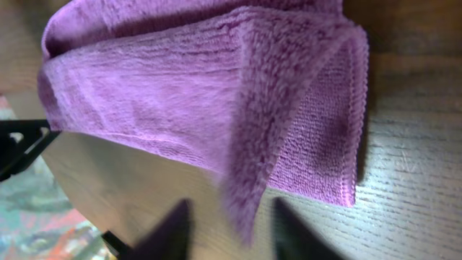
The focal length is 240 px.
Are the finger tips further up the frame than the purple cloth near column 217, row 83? no
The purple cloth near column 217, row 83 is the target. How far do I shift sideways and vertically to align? 0.5 centimetres to the left and 4.4 centimetres up
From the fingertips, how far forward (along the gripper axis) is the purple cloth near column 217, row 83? approximately 4.0 centimetres
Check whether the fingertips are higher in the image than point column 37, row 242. yes
